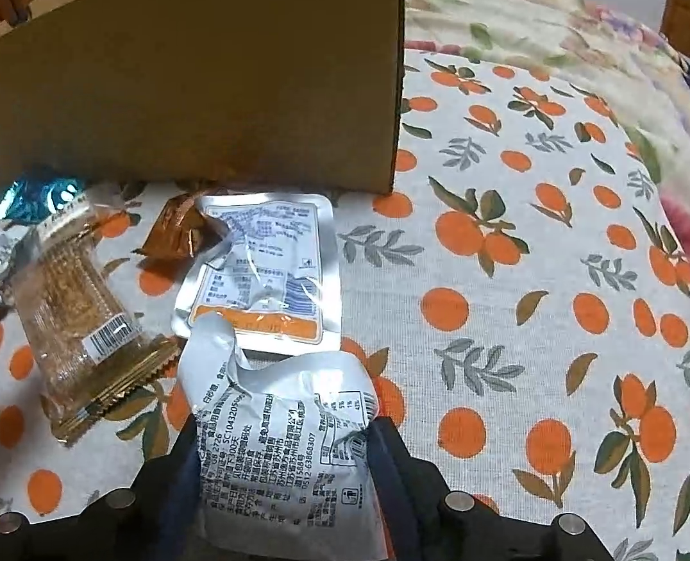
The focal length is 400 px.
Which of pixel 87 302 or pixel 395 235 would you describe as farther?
pixel 395 235

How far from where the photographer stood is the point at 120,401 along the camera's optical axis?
0.454ft

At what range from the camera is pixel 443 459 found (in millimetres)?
129

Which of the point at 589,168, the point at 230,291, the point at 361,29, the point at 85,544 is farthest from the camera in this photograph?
the point at 589,168

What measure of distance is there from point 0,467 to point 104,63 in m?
0.198

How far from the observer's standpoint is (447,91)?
0.270 metres

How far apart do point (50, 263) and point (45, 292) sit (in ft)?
0.061

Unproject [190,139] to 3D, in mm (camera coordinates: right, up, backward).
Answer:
(-76, 74, -183)

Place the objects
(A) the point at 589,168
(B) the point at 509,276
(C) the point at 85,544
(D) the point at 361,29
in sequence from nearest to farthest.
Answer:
(C) the point at 85,544 → (D) the point at 361,29 → (B) the point at 509,276 → (A) the point at 589,168

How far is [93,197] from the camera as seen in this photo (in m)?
0.192

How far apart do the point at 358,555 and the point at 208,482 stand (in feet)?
0.175

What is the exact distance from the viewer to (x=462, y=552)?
59 mm

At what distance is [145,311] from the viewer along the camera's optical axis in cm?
16.3

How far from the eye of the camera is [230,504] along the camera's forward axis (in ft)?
0.335

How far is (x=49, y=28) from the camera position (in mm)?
116

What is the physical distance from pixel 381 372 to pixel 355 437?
0.036m

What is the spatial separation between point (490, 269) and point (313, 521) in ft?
0.432

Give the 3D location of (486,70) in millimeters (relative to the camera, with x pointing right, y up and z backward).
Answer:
(130, 187, -299)

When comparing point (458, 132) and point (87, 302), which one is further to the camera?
point (458, 132)

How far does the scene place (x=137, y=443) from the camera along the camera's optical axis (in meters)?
0.129

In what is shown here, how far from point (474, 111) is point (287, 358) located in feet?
0.717

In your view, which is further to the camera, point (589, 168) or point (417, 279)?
point (589, 168)

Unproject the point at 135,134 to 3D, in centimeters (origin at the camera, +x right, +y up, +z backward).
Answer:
(-10.8, 8.2, -18.0)
